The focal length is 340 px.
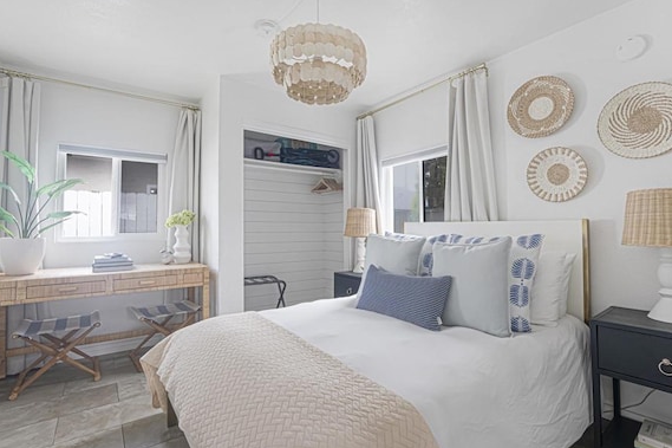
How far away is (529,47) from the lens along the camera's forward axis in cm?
258

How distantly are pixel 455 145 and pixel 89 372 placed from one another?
352cm

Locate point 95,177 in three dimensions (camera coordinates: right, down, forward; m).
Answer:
(-2.35, -0.45, 3.37)

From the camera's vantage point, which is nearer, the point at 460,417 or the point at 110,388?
the point at 460,417

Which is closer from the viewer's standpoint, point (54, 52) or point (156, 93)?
point (54, 52)

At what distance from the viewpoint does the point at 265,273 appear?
4316mm

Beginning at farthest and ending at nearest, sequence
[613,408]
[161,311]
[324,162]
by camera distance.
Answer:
1. [324,162]
2. [161,311]
3. [613,408]

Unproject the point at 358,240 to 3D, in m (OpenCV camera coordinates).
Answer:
(0.25, 0.19, 3.84)

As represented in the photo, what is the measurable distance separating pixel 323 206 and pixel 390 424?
391cm

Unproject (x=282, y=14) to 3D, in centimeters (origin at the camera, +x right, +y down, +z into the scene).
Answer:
(-35, -137, 227)

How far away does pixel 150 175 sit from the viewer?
11.9 feet

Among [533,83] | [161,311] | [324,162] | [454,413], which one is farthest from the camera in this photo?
[324,162]

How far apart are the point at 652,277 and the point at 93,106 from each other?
15.0 feet

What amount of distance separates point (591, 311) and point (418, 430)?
188 centimetres

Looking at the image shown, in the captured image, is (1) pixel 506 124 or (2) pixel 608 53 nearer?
(2) pixel 608 53

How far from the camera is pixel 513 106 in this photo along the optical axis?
8.67 ft

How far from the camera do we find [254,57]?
2.83m

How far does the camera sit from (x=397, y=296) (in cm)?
201

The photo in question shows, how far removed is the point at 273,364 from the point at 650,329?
1.77 m

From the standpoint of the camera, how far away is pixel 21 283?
2.44 m

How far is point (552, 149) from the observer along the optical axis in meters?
2.44

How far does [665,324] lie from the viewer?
169 cm

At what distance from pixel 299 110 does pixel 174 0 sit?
162cm
